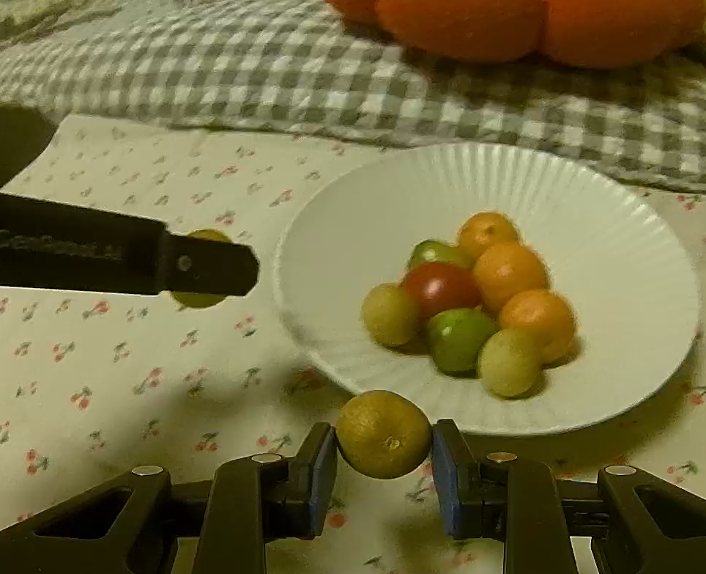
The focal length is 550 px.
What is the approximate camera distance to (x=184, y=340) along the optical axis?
0.945 feet

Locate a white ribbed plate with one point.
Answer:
[620, 235]

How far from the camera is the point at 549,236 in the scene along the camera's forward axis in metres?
0.304

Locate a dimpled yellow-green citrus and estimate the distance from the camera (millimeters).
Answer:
(384, 434), 128 millimeters

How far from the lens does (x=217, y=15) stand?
51.7cm

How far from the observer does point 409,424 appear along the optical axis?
0.130 metres

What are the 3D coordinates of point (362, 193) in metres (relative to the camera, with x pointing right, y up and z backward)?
(0.006, 0.054, -0.317)

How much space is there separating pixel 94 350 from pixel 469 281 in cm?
21.1

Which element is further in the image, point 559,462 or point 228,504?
point 559,462

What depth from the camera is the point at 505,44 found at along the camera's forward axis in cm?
35.9

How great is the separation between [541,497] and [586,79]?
39.9cm

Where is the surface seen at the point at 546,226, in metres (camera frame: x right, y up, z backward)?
(0.114, 0.037, -0.308)

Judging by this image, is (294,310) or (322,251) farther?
(322,251)

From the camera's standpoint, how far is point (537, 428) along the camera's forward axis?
7.34 inches

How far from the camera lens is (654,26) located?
328 mm

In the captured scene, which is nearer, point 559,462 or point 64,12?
point 559,462

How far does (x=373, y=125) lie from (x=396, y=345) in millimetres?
224

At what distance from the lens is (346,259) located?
0.953 feet

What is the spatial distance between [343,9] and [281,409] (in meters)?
0.345
